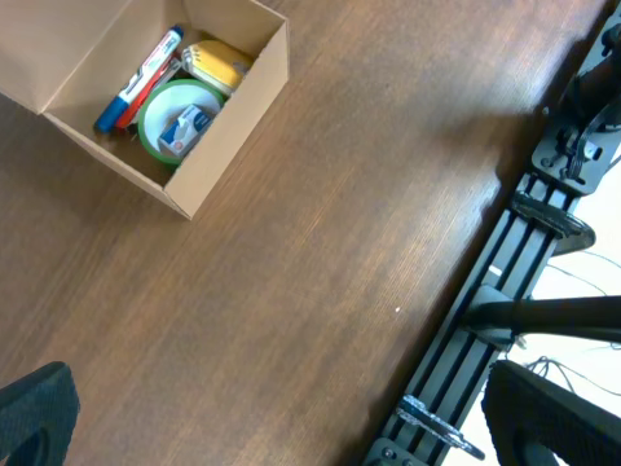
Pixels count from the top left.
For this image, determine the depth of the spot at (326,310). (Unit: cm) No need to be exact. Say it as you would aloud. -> Forty-three centimetres.
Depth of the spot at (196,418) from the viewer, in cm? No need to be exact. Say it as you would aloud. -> Forty centimetres.
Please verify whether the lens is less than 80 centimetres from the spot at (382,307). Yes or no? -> Yes.
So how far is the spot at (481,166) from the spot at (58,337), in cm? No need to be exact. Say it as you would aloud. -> Forty-eight centimetres.
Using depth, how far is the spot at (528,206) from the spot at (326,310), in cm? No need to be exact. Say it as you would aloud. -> Twenty-two centimetres.
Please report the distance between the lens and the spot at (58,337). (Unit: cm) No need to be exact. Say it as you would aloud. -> Forty-one centimetres.
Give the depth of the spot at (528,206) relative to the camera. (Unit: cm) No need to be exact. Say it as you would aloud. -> Forty-two centimetres.
